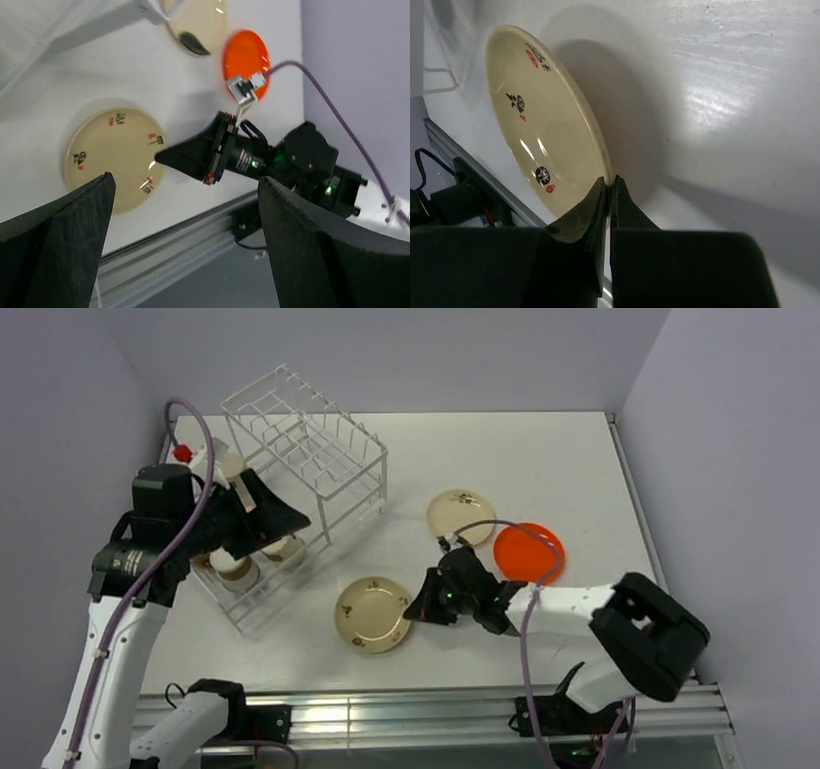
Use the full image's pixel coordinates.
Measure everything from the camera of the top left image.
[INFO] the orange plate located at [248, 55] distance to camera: 0.63 meters.
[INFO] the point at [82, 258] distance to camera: 0.11 meters.
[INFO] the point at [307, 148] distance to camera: 0.37 meters.
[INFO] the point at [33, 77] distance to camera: 0.35 meters.
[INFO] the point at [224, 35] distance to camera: 0.58 meters.
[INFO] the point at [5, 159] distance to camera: 0.34 meters.
